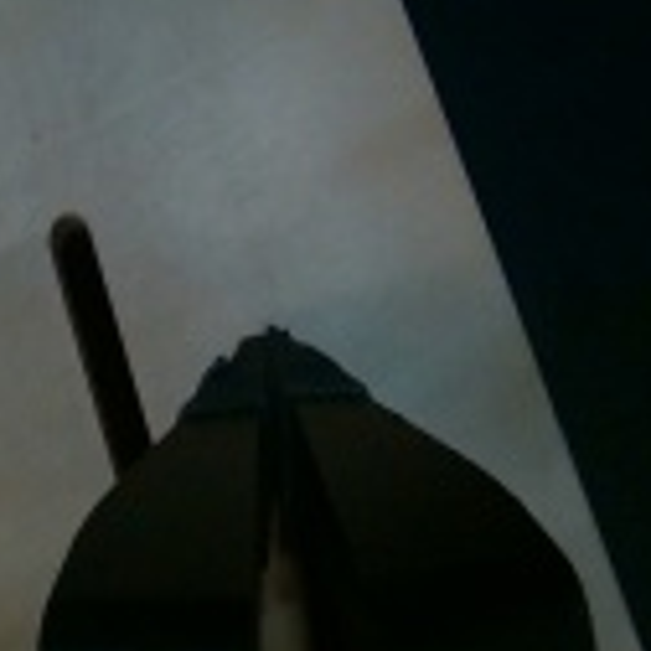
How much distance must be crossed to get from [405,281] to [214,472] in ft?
0.230

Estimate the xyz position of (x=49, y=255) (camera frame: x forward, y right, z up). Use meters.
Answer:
(0.153, -0.054, 0.010)

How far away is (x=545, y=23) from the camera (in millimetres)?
298

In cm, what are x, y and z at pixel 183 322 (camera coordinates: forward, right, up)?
(15.3, -2.7, 0.0)

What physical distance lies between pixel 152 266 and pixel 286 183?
2.9cm

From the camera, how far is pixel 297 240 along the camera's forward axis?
0.517 ft

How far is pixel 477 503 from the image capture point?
92 millimetres

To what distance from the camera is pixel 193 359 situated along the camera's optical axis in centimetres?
15.2

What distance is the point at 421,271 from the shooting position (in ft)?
0.521

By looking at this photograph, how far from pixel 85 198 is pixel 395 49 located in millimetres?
66

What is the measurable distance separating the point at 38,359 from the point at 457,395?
0.079 m

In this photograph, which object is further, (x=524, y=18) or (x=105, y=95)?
(x=524, y=18)

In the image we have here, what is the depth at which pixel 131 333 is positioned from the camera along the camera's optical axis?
15.2 centimetres

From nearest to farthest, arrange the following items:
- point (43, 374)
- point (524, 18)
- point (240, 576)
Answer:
point (240, 576) < point (43, 374) < point (524, 18)

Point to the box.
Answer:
(136, 297)

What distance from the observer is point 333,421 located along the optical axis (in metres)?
0.110

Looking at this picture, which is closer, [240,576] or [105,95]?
[240,576]

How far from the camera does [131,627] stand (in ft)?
0.239
